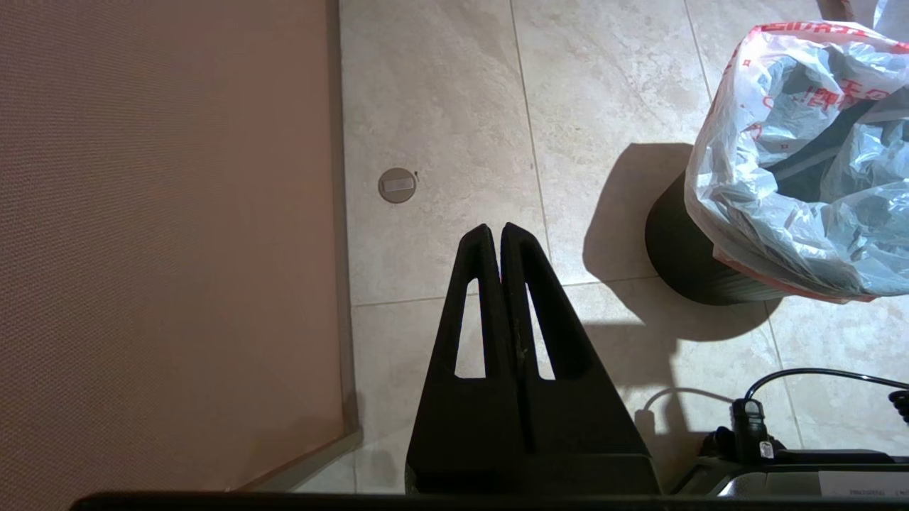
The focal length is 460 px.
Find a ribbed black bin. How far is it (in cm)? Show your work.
Pixel: (701, 279)
Edge pixels: (654, 204), (739, 302)
Apparent size = sqrt((739 - 654)^2 + (302 - 204)^2) = 130 px
Physical size: about 17.9 cm
Distance from the camera = focal length * physical size / apparent size = 460 * 17.9 / 130 = 63.3 cm
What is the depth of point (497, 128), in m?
0.754
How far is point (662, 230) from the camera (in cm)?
64.5
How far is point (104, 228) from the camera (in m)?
0.254
